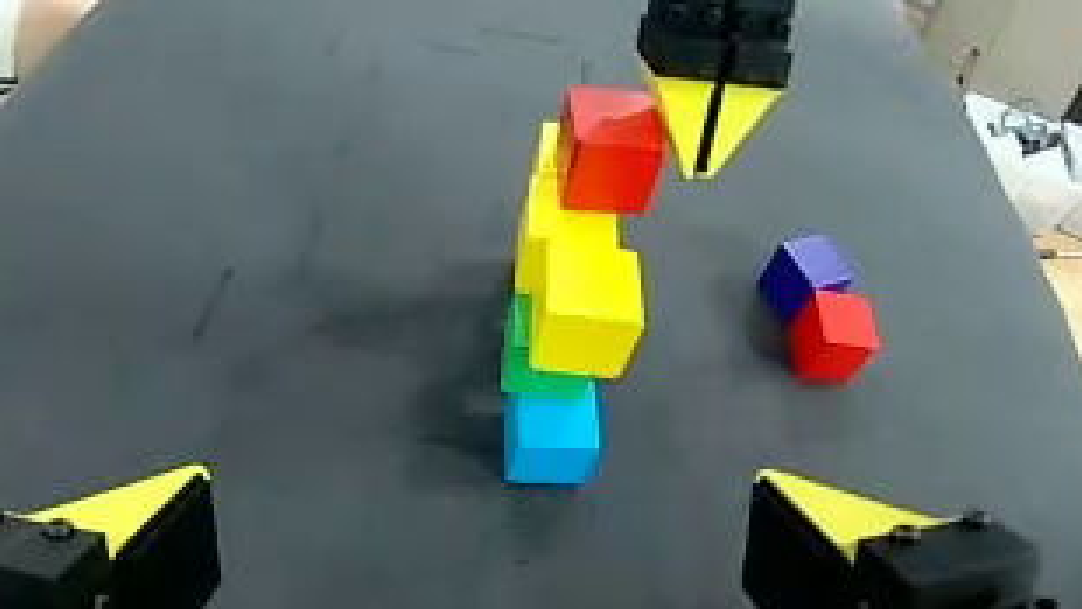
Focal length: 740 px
From the image, the width of the red cube at pixel (x=611, y=152) is estimated at 35 mm.
The distance from the camera to the blue cube at pixel (x=551, y=425) is 253 mm.
distance from the blue cube at pixel (x=551, y=425) to the red cube at pixel (x=611, y=152) is roughly 98 mm
